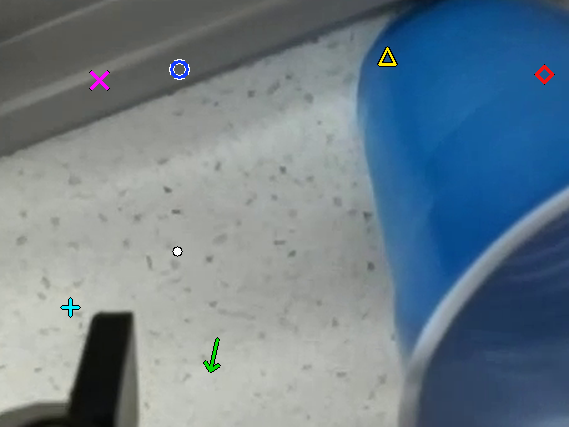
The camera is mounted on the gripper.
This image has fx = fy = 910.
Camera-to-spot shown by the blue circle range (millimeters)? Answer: around 213 mm
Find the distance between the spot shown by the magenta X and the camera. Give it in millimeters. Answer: around 211 mm
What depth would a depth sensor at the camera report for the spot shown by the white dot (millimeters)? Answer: around 260 mm
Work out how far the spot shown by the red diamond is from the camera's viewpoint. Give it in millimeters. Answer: around 164 mm
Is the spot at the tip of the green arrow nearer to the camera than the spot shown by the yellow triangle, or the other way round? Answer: the spot shown by the yellow triangle
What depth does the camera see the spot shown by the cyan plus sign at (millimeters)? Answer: around 264 mm
